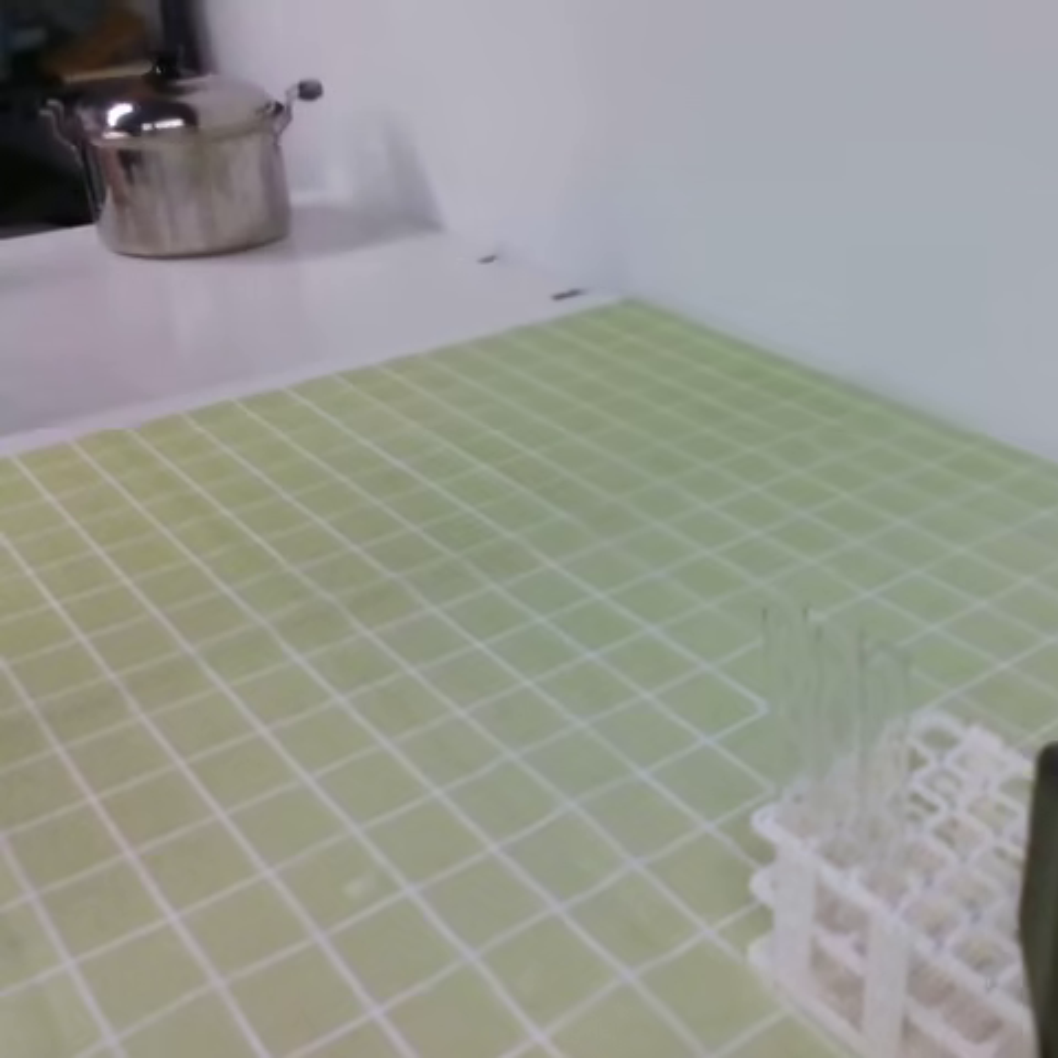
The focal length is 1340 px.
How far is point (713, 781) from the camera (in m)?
0.598
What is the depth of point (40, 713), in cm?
64.4
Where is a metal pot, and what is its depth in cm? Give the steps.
Pixel: (184, 159)
Opposite edges: (173, 256), (196, 77)
Apparent size = √((196 - 173)² + (256 - 77)²) = 180 px
True size ≈ 18.9 cm
Distance from the camera = focal length · true size / apparent size = 1340 · 18.9 / 180 = 140.7 cm
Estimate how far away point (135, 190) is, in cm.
135.8
